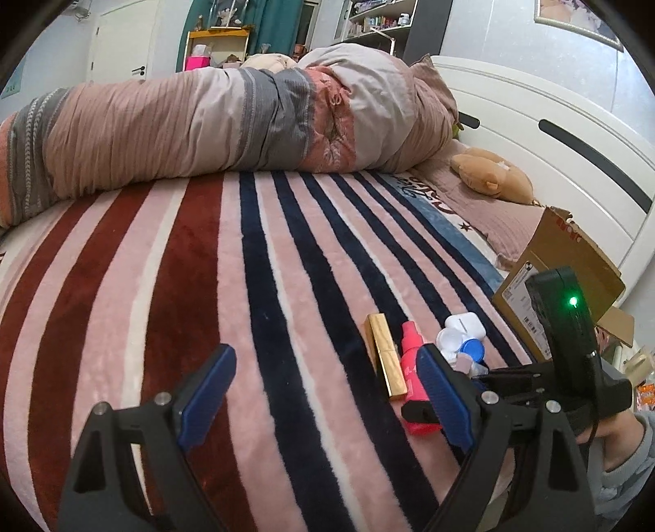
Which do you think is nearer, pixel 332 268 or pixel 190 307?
pixel 190 307

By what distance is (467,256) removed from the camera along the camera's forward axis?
1.364 ft

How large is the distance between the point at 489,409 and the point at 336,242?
1.035 feet

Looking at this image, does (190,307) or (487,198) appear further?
(487,198)

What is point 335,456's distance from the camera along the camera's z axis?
152 millimetres

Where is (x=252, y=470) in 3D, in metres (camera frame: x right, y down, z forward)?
(-0.052, 0.135, 0.131)

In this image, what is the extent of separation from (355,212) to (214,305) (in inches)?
12.18

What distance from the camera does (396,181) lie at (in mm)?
644

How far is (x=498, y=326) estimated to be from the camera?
295 millimetres

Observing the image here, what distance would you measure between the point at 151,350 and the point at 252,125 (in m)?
0.42

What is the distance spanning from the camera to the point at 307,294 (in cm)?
27.2

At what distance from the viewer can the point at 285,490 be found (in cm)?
12.5

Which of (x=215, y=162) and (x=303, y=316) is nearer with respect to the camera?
(x=303, y=316)

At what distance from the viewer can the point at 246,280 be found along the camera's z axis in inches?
10.58

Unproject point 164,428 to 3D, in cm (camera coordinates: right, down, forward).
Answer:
(-4.8, 4.5, 5.3)

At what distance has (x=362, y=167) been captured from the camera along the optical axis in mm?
596

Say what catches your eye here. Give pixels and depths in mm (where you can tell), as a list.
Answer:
- pink bottle (413, 368)
- white headboard (552, 139)
- open cardboard box (588, 269)
- plush toy (491, 176): 480 mm
- rolled quilt (229, 122): 375 mm

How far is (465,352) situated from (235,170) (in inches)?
20.71
